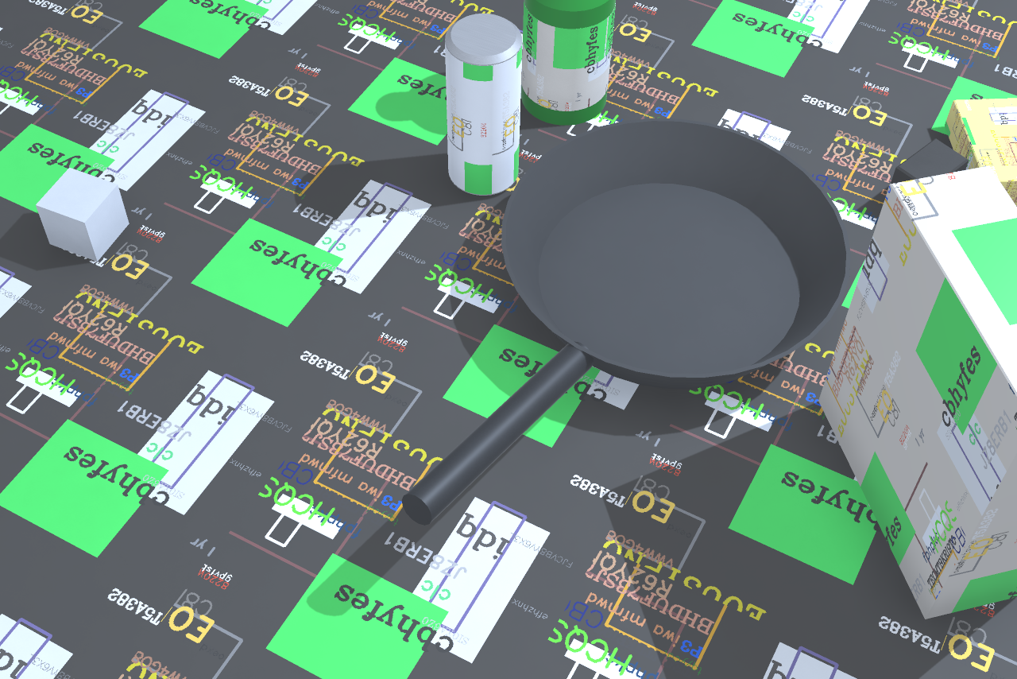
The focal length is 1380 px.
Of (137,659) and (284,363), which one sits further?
(284,363)

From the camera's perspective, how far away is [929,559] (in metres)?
0.801

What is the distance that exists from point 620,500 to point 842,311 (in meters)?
0.227

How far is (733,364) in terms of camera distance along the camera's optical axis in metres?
0.935

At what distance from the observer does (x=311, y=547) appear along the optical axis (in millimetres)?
848

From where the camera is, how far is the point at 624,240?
3.291 ft

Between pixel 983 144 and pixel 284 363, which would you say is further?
pixel 983 144

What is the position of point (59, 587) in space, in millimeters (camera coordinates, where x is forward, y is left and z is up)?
(828, 270, -149)

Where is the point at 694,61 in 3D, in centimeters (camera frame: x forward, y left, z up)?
(113.2, -15.3, 22.8)

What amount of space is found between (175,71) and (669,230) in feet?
1.391

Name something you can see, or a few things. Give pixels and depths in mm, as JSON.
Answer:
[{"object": "pan", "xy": [656, 270], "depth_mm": 986}]

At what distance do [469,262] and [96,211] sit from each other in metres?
0.264

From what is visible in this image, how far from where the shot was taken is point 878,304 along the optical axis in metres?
0.803

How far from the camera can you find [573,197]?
40.15 inches

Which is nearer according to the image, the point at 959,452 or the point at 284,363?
the point at 959,452

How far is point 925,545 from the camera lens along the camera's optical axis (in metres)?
0.803

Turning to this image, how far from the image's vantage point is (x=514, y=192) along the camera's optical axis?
3.197 feet

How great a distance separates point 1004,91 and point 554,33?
0.382m
